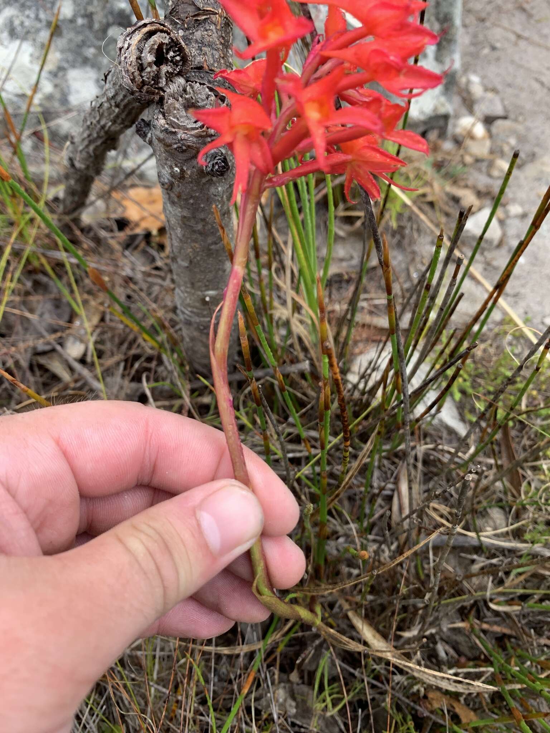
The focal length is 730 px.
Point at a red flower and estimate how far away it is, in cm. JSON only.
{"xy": [350, 165], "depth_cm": 24.1}
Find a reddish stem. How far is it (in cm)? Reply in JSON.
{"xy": [228, 322], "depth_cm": 24.3}
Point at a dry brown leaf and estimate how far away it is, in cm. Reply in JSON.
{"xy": [409, 666], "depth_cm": 30.5}
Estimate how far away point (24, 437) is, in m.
0.284
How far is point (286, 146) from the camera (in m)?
0.227
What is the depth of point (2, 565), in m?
0.217
